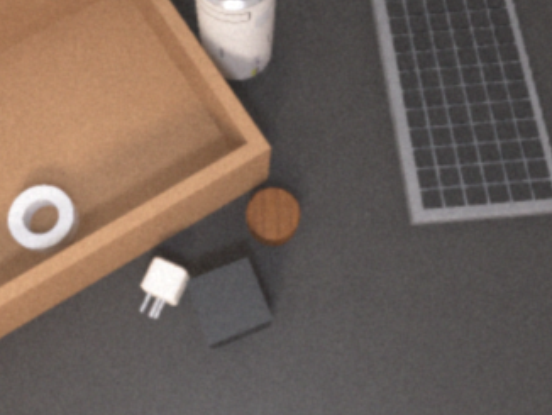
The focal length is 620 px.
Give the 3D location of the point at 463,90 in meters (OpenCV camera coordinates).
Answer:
(0.167, -0.105, 0.575)

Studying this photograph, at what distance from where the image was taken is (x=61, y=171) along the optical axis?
550mm

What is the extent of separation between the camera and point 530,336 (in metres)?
0.532

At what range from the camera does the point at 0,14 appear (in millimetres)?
540

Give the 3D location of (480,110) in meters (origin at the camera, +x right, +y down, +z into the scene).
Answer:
(0.180, -0.086, 0.570)

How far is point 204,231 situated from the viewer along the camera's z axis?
54.4 cm

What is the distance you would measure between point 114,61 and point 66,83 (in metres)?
0.050

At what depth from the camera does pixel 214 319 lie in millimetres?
471

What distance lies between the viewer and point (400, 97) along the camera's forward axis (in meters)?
0.574

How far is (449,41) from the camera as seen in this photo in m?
0.589

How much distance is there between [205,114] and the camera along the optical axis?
57.2 centimetres
